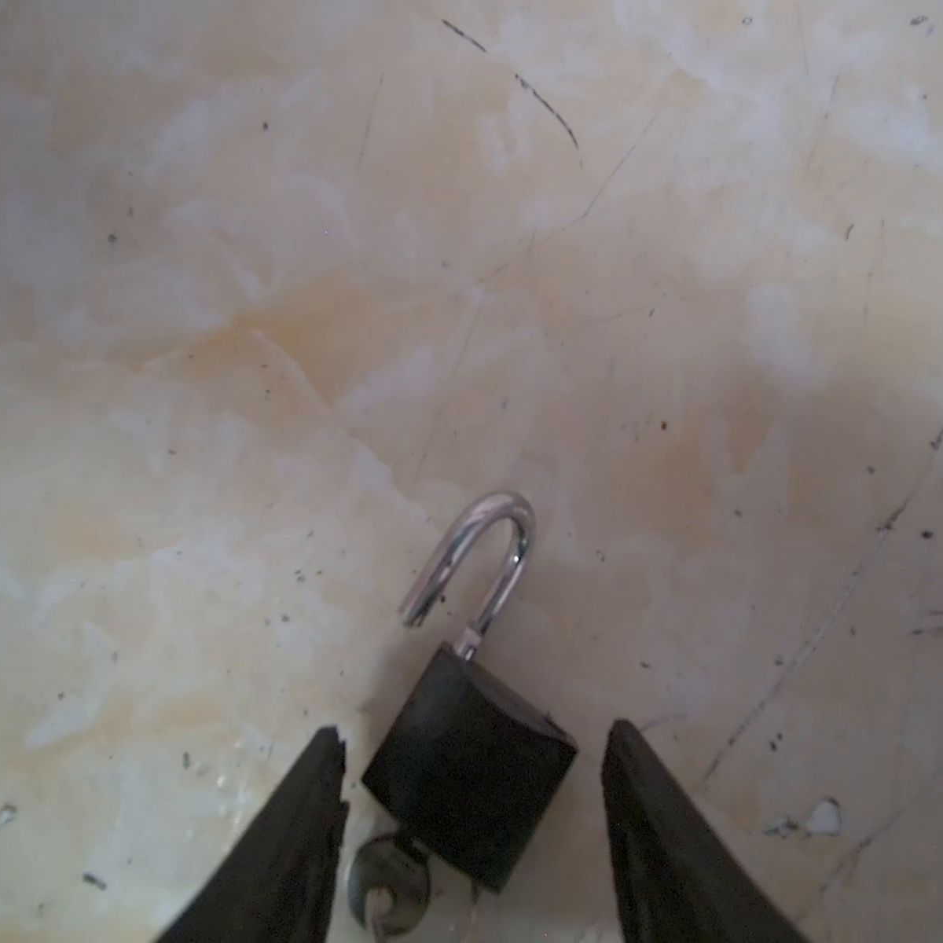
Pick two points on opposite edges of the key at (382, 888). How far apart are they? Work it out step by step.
True size ≈ 1.6 cm
Edges: (347, 888), (431, 888)
Size in the image = 431 - 347 = 84 px
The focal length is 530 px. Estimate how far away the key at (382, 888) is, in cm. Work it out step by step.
Depth = focal length · true size / size in the image = 530 · 1.6 / 84 = 10.1 cm
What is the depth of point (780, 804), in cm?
10.5
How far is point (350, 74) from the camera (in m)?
0.133
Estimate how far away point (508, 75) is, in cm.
13.1
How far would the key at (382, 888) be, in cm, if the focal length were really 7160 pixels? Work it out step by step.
Depth = focal length · true size / size in the image = 7160 · 1.6 / 84 = 136.4 cm
